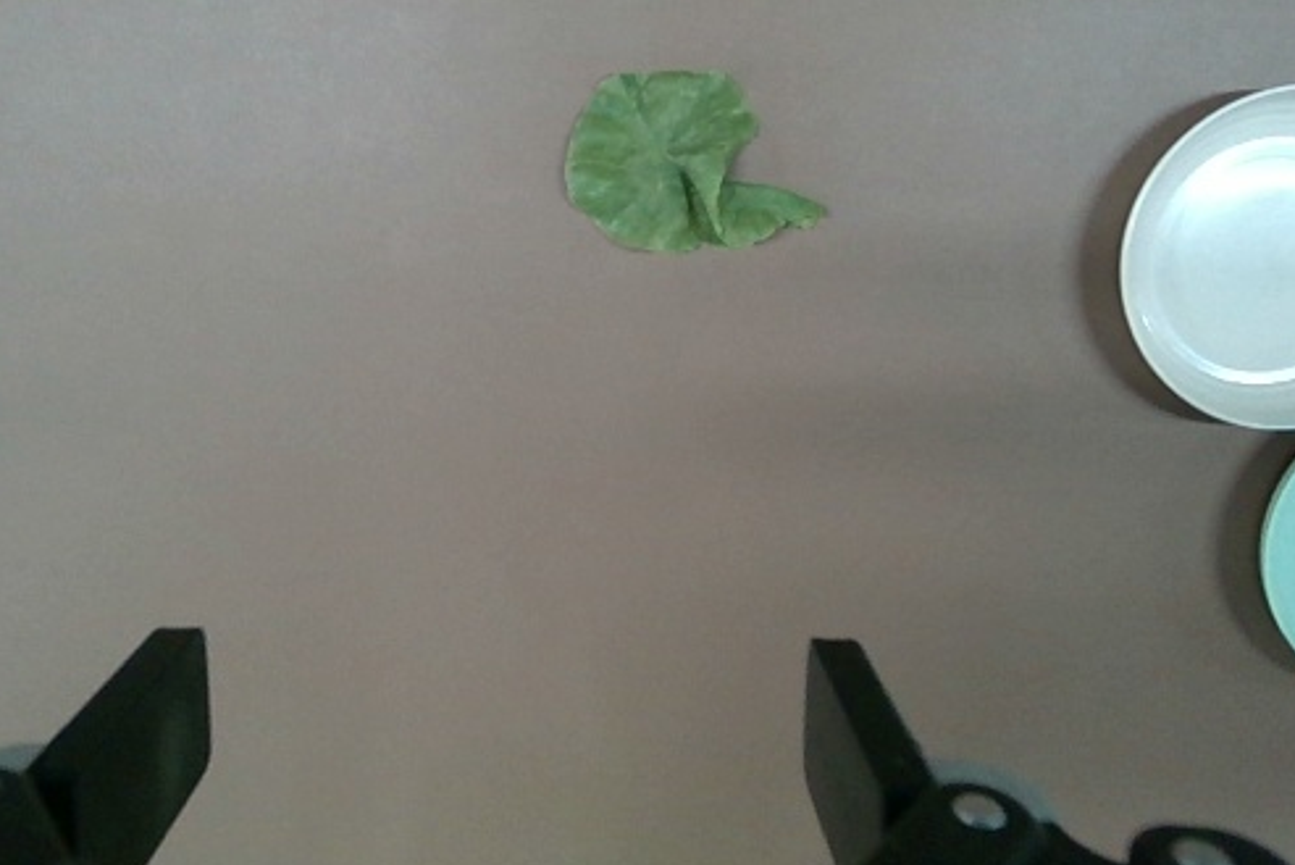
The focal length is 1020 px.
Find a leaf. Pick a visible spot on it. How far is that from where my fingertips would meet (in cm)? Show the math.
Where the fingertips would meet: at (509, 688), depth ~ 16.4 cm
Leaf: at (660, 135), depth ~ 58.6 cm
Forward = object depth - fingertip depth = 58.6 - 16.4 = 42.2 cm
Right of the fingertips ~ 6.1 cm
Down from the fingertips ~ -15.9 cm
Distance = sqrt(forward**2 + right**2 + down**2) = sqrt(42.2**2 + 6.1**2 + (-15.9)**2) = 45.5 cm
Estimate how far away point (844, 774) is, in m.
0.13
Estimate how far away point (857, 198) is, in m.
0.60
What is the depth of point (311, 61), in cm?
59.3
